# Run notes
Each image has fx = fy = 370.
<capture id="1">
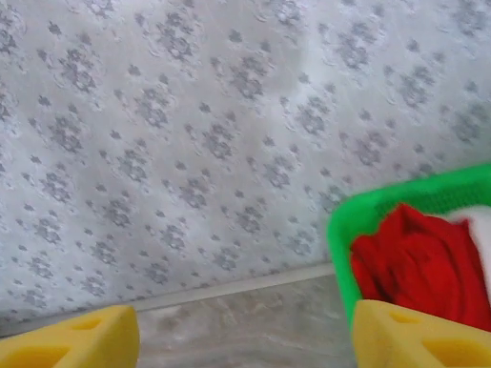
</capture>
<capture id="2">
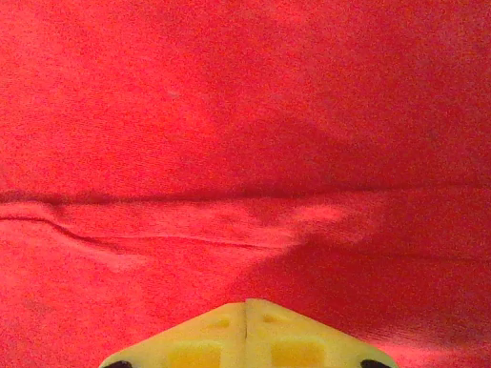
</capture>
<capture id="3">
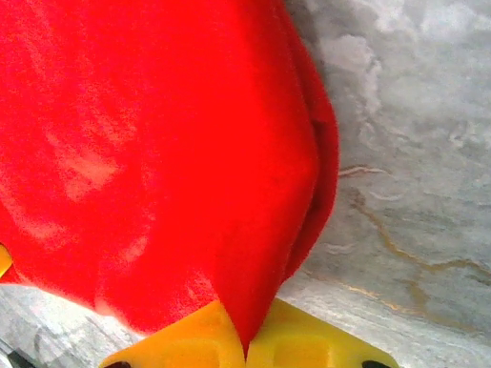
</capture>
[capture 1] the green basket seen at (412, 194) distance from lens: 18.3 in
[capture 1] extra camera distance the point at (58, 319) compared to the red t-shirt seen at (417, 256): 10.9 in
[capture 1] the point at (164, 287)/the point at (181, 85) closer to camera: The point at (181, 85)
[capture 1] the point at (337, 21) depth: 14.5 in
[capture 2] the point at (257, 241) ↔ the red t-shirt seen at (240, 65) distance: 2.0 in
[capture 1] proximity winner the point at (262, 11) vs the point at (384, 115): The point at (262, 11)
